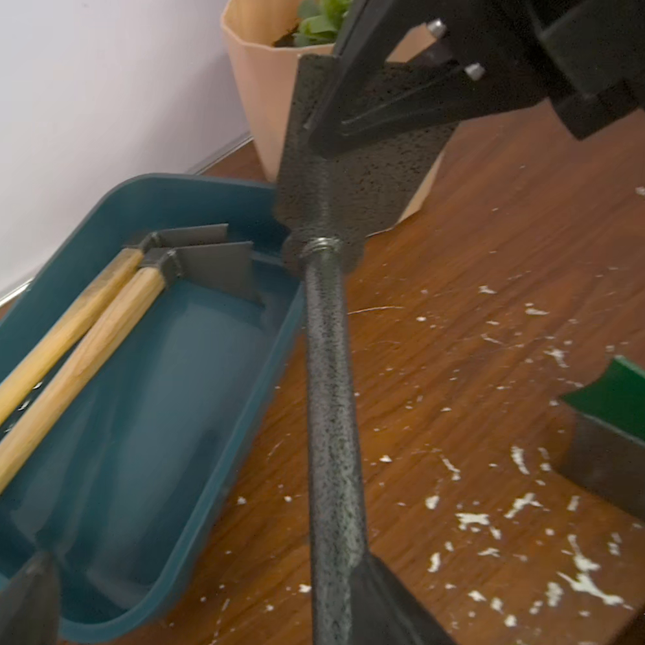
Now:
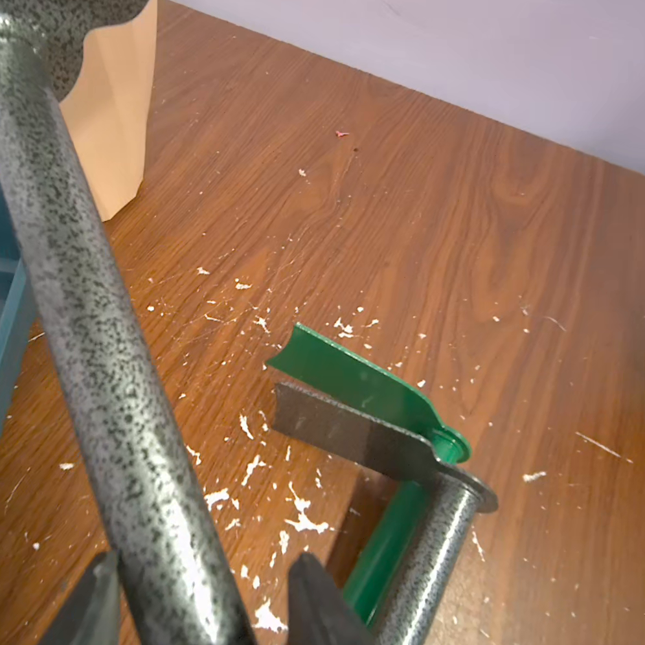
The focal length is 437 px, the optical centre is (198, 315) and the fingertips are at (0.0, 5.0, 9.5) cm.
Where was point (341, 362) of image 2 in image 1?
out of view
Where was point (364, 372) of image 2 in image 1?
out of view
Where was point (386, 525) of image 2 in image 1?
out of view
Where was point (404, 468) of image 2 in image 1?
out of view
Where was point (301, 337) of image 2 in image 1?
[616, 378]
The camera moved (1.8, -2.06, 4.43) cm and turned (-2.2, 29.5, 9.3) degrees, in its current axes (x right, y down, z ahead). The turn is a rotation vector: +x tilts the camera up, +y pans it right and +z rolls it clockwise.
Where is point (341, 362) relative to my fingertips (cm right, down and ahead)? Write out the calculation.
Match in image 1: out of view, so can't triangulate
Depth by eye ≈ 27.2 cm
Right of the camera ≈ 8.9 cm
Down from the camera ≈ 2.7 cm
From the fingertips = (right, down, depth) − fingertips = (8.9, 2.7, 27.2) − (0.0, 5.0, 9.5) = (8.9, -2.3, 17.7) cm
If I closed now, would that point be between the fingertips? no
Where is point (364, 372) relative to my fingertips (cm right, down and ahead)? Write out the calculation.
Match in image 1: out of view, so can't triangulate
Depth by eye ≈ 26.9 cm
Right of the camera ≈ 10.2 cm
Down from the camera ≈ 3.3 cm
From the fingertips = (right, down, depth) − fingertips = (10.2, 3.3, 26.9) − (0.0, 5.0, 9.5) = (10.2, -1.7, 17.4) cm
If I closed now, would that point be between the fingertips? no
